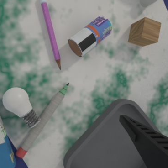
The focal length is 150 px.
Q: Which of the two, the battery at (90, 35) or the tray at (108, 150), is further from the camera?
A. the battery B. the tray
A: B. the tray
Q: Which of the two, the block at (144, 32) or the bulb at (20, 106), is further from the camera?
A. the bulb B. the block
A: B. the block
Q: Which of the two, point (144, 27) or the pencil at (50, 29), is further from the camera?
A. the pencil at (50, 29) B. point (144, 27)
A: B. point (144, 27)
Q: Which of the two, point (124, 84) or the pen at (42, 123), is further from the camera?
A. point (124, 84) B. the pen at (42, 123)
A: A. point (124, 84)
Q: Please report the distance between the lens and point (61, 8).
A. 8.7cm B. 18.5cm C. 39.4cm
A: B. 18.5cm
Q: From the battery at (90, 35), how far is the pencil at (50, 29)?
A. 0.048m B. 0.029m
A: A. 0.048m
